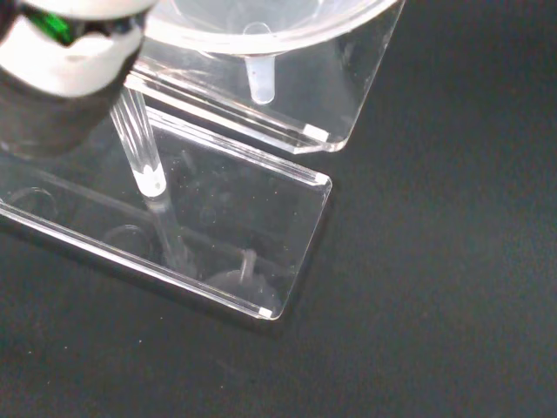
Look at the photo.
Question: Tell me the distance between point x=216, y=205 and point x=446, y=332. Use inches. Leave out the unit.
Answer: 6.0

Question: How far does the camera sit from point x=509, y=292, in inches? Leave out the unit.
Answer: 12.3

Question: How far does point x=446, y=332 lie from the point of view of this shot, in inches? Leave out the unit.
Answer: 11.8

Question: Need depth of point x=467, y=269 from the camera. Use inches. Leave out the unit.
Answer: 12.5

